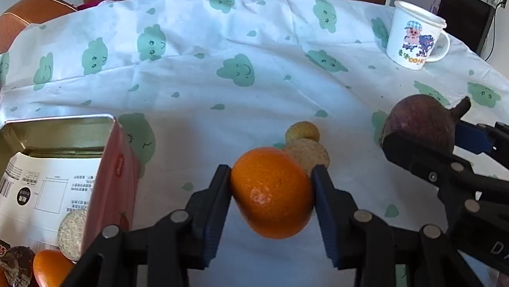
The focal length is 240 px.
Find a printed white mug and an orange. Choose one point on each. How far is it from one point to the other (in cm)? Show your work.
Printed white mug: at (417, 30), depth ≈ 30.1 cm
Orange: at (272, 191), depth ≈ 9.6 cm
Offset across the image ≈ 27.5 cm
Depth offset = 30.1 - 9.6 = 20.5 cm
Straight-line distance = sqrt(offset across the image^2 + depth offset^2) = sqrt(27.5^2 + 20.5^2) = 34.3 cm
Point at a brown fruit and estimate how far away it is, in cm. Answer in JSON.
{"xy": [419, 116], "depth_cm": 11.5}
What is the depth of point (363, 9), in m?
0.41
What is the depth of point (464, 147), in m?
0.12
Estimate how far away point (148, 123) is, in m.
0.19
